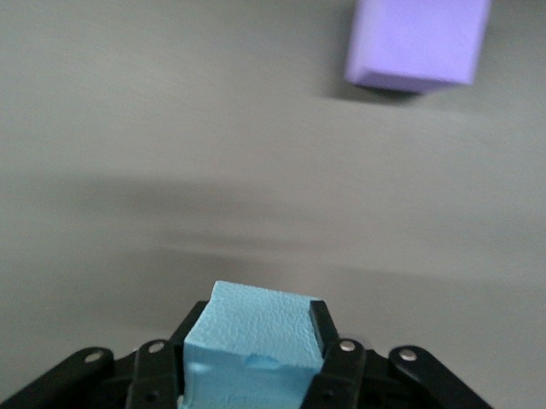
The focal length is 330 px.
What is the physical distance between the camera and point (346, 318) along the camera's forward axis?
296mm

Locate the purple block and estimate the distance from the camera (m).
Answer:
[418,42], 0.199 m

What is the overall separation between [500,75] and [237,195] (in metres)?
0.224

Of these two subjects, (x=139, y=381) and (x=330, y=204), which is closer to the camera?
(x=139, y=381)

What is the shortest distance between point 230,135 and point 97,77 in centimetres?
11.2

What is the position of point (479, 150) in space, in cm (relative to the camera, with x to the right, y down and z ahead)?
(16.3, -4.4, 26.2)

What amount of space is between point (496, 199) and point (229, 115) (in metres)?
0.229

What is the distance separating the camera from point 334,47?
24.7 cm

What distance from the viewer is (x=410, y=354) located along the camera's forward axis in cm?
10.9

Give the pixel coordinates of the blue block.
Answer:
(252, 340)

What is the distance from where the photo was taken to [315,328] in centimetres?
13.5

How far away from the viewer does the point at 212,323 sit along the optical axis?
0.132 m

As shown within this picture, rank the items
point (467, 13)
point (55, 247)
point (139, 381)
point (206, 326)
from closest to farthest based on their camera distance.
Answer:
point (139, 381), point (206, 326), point (467, 13), point (55, 247)

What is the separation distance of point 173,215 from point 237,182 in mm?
61

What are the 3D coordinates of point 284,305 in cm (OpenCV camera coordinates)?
(0.4, 4.6, 15.3)

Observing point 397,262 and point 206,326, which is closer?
point 206,326

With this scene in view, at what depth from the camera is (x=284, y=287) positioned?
11.45 inches

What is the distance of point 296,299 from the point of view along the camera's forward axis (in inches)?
6.26

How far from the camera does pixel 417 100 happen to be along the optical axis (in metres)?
0.255
